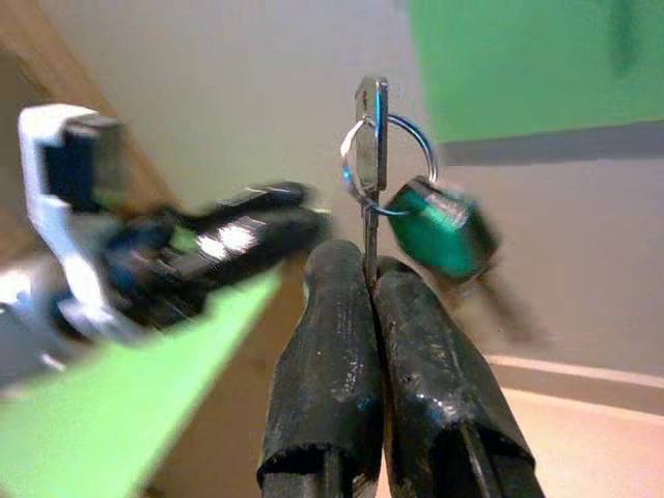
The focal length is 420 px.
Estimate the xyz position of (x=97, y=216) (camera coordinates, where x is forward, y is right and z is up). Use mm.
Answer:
(192, -109, 12)

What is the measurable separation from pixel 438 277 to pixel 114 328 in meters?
0.165

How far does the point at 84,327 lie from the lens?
198 millimetres

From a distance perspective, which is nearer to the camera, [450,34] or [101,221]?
[101,221]

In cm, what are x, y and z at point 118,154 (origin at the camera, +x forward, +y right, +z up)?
(19.7, -10.2, 4.2)

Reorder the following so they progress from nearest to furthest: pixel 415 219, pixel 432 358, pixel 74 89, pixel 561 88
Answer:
pixel 432 358, pixel 415 219, pixel 561 88, pixel 74 89

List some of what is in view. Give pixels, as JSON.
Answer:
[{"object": "ring", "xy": [430, 153]}]

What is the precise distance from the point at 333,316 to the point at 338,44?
1.950ft

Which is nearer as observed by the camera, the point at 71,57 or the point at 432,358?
the point at 432,358

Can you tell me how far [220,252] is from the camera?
0.182 metres

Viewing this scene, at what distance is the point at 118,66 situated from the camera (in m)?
0.840

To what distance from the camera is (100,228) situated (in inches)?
7.62

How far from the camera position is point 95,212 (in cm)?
19.0

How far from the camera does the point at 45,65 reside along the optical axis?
86.1 cm

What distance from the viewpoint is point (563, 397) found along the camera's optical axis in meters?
0.851

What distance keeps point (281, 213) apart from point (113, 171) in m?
0.082

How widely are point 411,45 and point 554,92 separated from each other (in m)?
0.183

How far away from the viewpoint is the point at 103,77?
2.887 ft
